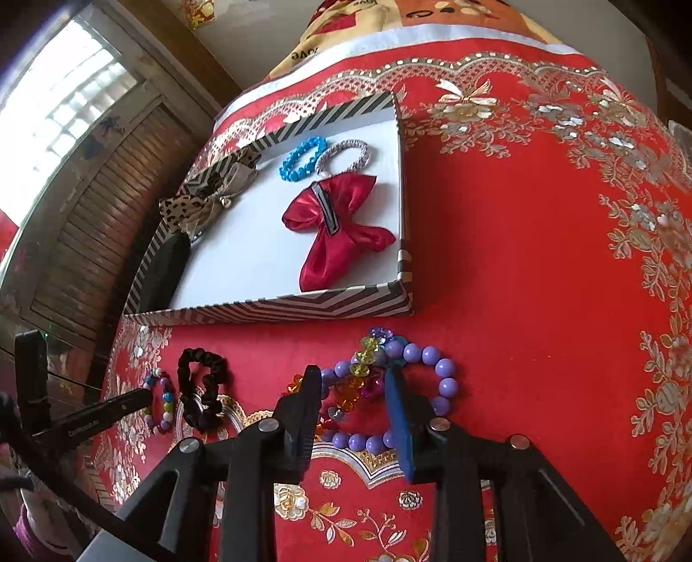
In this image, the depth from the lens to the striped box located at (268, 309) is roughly 6.0 inches.
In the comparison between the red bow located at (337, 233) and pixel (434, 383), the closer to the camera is pixel (434, 383).
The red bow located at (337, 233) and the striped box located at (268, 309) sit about 2.4 inches from each other.
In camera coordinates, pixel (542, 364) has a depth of 4.1 inches.
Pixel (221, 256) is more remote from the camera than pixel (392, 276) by 3.6 inches.
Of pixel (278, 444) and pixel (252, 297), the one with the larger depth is pixel (252, 297).
